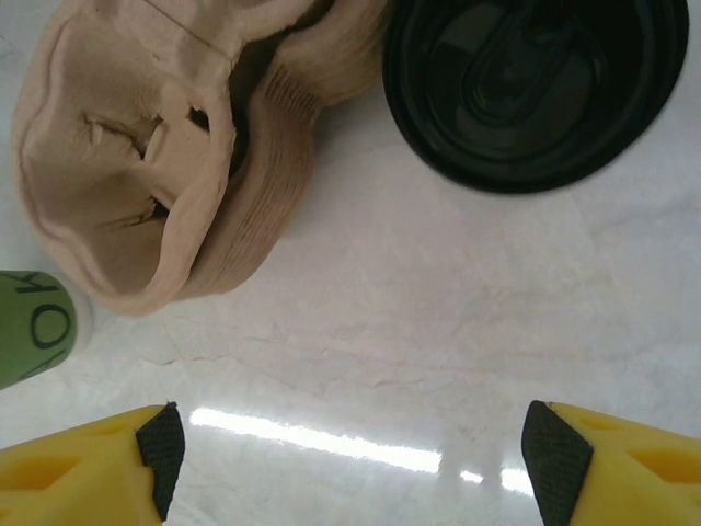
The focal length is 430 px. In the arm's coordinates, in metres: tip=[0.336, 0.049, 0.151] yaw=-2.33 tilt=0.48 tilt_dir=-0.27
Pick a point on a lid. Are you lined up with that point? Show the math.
Lid: at (517, 95)
Spot straight below the gripper: (415, 320)
Error right in the picture ≈ 0.044 m
Error up in the picture ≈ 0.093 m
Picture right, in the arm's axes = (cos(yaw), sin(yaw)) = (cos(-2.33), sin(-2.33)) = (-0.688, -0.725)
Picture up, in the arm's axes = (-sin(yaw), cos(yaw)) = (0.725, -0.688)
Move = error right × picture right + error up × picture up = 0.044 × (-0.688, -0.725) + 0.093 × (0.725, -0.688) = (0.037, -0.096) m
New position = tip + move = (0.336, 0.049) + (0.037, -0.096) = (0.373, -0.047) m
Length of the move = √(0.037² + (-0.096)²) = 0.103 m
Lined up (within 0.02 m)? 0.103 ≥ 0.02, so no
